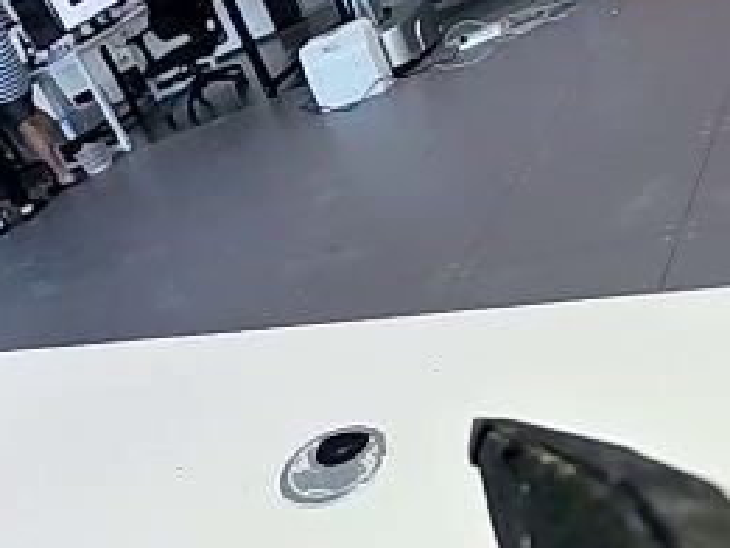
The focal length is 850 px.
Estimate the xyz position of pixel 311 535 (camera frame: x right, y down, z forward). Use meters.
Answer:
(-0.024, 0.121, 0.384)

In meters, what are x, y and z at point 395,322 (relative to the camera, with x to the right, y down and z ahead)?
(0.017, 0.030, 0.512)

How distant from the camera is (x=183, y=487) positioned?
0.458 meters

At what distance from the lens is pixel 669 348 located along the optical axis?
0.399 meters

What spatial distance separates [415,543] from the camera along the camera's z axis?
35.4 cm

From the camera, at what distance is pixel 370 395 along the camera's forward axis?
0.462 meters

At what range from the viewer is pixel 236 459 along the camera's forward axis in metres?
0.462

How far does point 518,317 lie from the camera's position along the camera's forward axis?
0.464 meters

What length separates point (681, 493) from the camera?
0.073 m

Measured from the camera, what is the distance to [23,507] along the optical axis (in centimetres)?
51.2

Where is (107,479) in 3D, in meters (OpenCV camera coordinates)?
(-0.159, 0.128, 0.500)

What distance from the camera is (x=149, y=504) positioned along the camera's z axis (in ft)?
1.499
